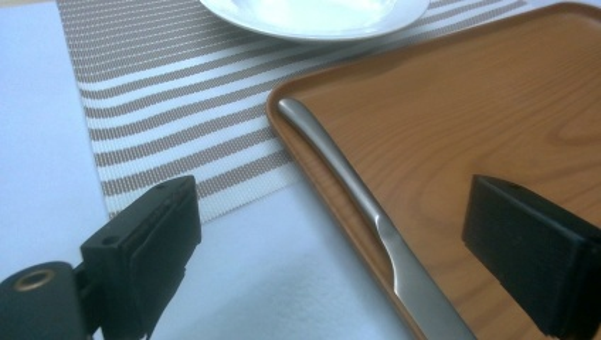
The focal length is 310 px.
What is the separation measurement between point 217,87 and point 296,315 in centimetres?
16.9

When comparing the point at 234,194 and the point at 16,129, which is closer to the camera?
the point at 234,194

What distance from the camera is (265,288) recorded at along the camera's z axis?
14.4 centimetres

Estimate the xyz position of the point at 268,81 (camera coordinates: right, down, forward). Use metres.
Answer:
(-0.025, -0.069, 0.238)

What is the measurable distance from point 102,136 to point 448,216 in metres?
0.214

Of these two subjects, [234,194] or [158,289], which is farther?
[234,194]

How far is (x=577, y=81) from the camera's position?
0.254m

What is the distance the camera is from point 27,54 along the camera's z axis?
0.245m

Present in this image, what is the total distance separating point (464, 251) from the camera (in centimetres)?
15.7

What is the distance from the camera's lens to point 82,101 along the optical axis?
0.214m

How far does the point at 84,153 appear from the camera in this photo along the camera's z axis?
0.607 ft

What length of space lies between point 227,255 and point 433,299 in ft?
0.323

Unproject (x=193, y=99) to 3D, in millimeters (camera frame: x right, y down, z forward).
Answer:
(-77, -50, 220)

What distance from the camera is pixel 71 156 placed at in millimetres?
183

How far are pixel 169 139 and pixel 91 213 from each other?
6.0 cm

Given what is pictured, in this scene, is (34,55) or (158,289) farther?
(34,55)

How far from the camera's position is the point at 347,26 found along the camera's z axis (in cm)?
28.4

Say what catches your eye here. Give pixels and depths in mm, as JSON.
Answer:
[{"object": "knife", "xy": [401, 254], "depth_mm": 152}]
